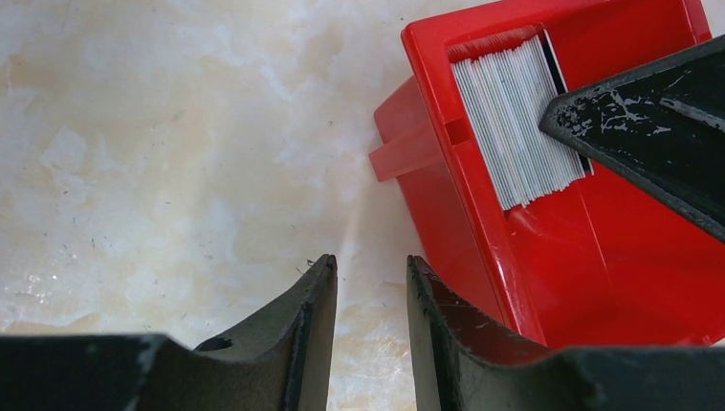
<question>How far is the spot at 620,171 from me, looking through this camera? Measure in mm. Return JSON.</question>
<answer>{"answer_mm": 126}</answer>
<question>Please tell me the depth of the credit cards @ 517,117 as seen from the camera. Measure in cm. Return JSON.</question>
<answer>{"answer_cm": 14.3}</answer>
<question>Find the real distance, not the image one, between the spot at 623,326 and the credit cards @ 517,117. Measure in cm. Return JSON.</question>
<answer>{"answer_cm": 13.6}</answer>
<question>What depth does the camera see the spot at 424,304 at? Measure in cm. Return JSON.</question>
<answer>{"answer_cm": 10.6}</answer>
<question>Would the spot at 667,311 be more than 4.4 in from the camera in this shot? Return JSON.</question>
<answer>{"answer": true}</answer>
